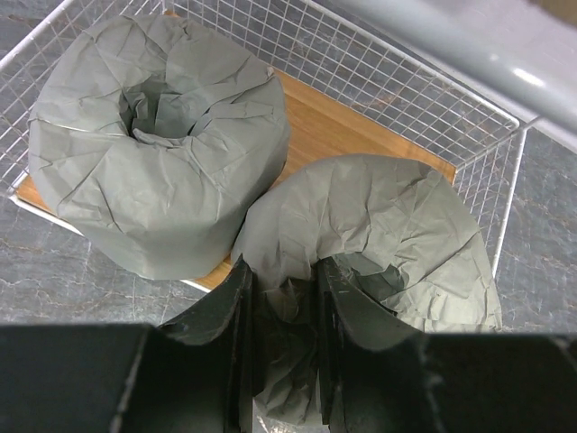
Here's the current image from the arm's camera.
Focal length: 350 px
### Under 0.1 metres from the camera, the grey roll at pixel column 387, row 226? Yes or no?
No.

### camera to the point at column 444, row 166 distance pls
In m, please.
Around 0.321 metres.

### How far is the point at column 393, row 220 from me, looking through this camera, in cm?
Around 12.9 centimetres.

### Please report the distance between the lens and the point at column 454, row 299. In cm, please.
Around 13.1 centimetres.

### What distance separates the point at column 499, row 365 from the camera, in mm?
Around 32 millimetres.

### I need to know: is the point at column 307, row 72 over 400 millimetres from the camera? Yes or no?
No.

